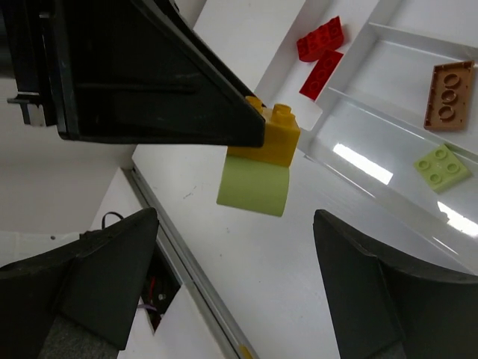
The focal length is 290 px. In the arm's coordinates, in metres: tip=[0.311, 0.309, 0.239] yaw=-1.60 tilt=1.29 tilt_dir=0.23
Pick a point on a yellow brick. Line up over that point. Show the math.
Yellow brick: pixel (282, 131)
Going straight down, the gripper lands at: (381, 245)
Error right in the image: about 0.034 m, ignoring height (the point only appears left of the landing spot because of the viewpoint)
Error up in the image: about 0.034 m
Image right, in the arm's axes = (cos(yaw), sin(yaw)) = (cos(-1.60), sin(-1.60)) = (-0.029, -1.000)
Image up, in the arm's axes = (-sin(yaw), cos(yaw)) = (1.000, -0.029)
Move = error right * image right + error up * image up = 0.034 * (-0.029, -1.000) + 0.034 * (1.000, -0.029) = (0.033, -0.035) m
Goal = tip + move = (0.311, 0.309) + (0.033, -0.035) = (0.344, 0.274) m
Length of the move = sqrt(0.033^2 + (-0.035)^2) = 0.048 m
Lined up before moving (within 0.02 m)? 0.048 >= 0.02, so no
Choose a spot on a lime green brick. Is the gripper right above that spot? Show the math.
Lime green brick: pixel (441, 168)
Going straight down, the gripper lands at: (381, 245)
Error right in the image: about 0.068 m
Error up in the image: about 0.061 m
Image right, in the arm's axes = (cos(yaw), sin(yaw)) = (cos(-1.60), sin(-1.60)) = (-0.029, -1.000)
Image up, in the arm's axes = (-sin(yaw), cos(yaw)) = (1.000, -0.029)
Move = error right * image right + error up * image up = 0.068 * (-0.029, -1.000) + 0.061 * (1.000, -0.029) = (0.059, -0.070) m
Goal = tip + move = (0.311, 0.309) + (0.059, -0.070) = (0.370, 0.239) m
Length of the move = sqrt(0.059^2 + (-0.070)^2) = 0.092 m
Lined up (within 0.02 m)? 0.092 >= 0.02, so no
